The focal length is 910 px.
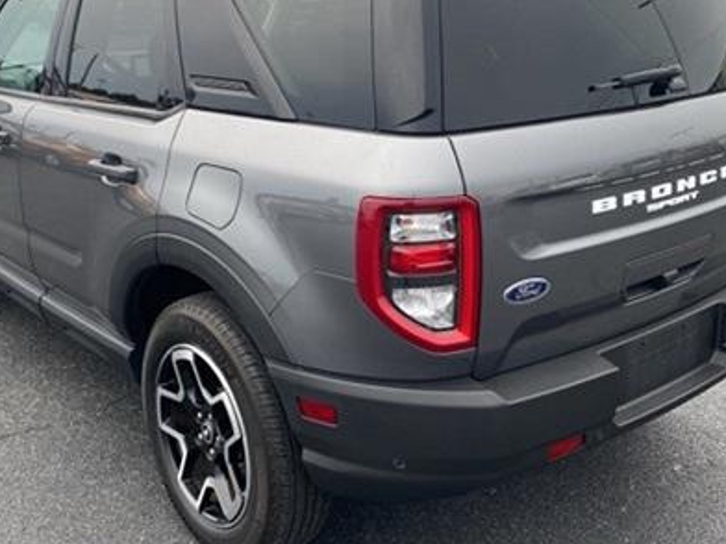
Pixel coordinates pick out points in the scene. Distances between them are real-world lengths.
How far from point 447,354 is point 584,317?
0.45 meters

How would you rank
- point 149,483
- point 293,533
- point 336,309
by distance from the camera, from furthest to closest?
point 149,483 > point 293,533 > point 336,309

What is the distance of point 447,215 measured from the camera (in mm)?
2129

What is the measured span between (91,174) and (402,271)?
4.52 ft

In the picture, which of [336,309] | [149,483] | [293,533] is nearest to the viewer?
[336,309]

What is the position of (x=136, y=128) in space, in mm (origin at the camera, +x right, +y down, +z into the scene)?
(-725, -459, 2878)

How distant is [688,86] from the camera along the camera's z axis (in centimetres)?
271

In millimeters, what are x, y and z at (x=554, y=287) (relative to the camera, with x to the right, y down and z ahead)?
(485, 39, 2317)

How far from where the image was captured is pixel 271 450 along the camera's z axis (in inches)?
99.2

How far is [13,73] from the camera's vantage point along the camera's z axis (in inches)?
148

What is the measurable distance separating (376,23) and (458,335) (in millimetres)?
796

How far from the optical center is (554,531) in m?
2.99

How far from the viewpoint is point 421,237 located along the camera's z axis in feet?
7.01

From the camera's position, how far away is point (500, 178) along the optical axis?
2172mm

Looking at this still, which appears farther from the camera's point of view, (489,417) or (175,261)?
(175,261)

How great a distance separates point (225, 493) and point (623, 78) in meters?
1.69

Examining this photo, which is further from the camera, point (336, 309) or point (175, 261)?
point (175, 261)

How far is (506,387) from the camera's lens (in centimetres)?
230

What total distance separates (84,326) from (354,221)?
1.60 m

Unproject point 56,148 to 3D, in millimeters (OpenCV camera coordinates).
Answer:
(-1104, -444, 3242)

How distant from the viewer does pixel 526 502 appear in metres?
3.15

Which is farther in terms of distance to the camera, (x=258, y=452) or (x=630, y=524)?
(x=630, y=524)

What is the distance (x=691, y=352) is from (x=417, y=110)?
1.22 m
